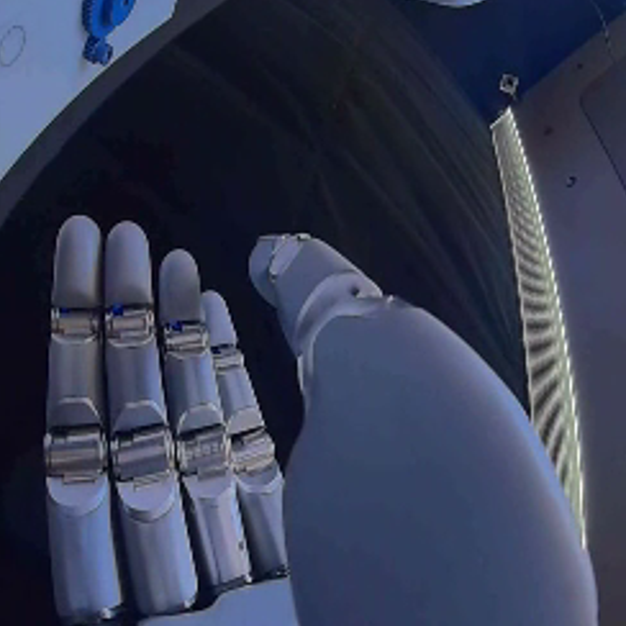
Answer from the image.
- which of the surface at (x=306, y=132) and the surface at (x=606, y=211) does the camera see from farther away
Answer in a sentence.
- My answer is the surface at (x=606, y=211).
- camera to the surface at (x=162, y=34) distance pls
Tell me briefly.
- Maybe 0.40m.
- Which is closest to the camera between the surface at (x=178, y=16) and the surface at (x=583, y=445)? Answer in a sentence.
- I'd say the surface at (x=178, y=16).
- If you measured straight from the surface at (x=178, y=16) to the surface at (x=306, y=132) with a ruler, what would you get? Answer in a sentence.
- I'd say 0.46m.
- camera to the surface at (x=573, y=398) distance pls
Answer in a sentence.
- The camera is 1.51m from the surface at (x=573, y=398).
